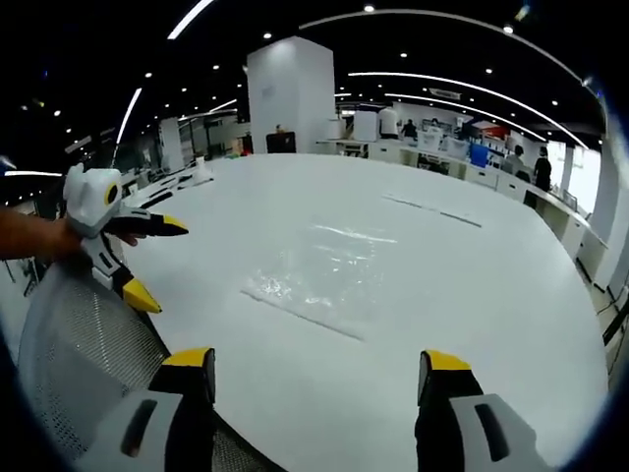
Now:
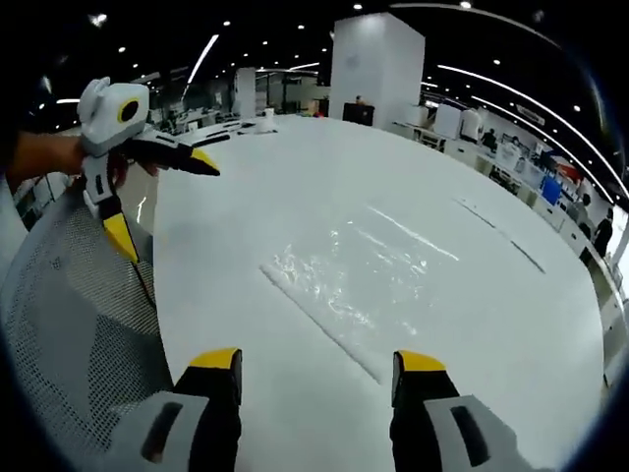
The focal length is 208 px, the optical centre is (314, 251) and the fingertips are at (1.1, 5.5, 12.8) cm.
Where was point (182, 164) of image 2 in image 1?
[156, 231]
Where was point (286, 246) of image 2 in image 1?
[256, 271]
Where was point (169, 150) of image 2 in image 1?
[144, 222]
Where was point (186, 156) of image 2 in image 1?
[159, 224]
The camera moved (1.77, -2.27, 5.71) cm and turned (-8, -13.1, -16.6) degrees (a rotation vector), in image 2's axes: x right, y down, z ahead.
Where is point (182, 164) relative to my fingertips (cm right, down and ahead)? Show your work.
Same point in image 1: (156, 231)
Lens distortion: too large to triangulate
Depth by eye ≈ 19.8 cm
Right of the camera ≈ -16.0 cm
Down from the camera ≈ -10.5 cm
Offset = (right, down, depth) − fingertips = (-16.0, -10.5, 19.8) − (1.1, 5.5, 12.8) = (-17.1, -16.0, 7.0) cm
If I closed now, would that point be between the fingertips? no
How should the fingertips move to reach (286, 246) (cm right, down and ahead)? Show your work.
Same point in image 1: (256, 271)
Lens distortion: too large to triangulate
Depth by eye ≈ 24.7 cm
Right of the camera = (x − centre x) × depth / focal length = (286 − 314) × 24.7 / 208 = -3.3 cm
Down from the camera = (y − centre y) × depth / focal length = (246 − 251) × 24.7 / 208 = -0.6 cm
Offset = (right, down, depth) − fingertips = (-3.3, -0.6, 24.7) − (1.1, 5.5, 12.8) = (-4.4, -6.1, 11.9) cm
If I closed now, would that point be between the fingertips? no
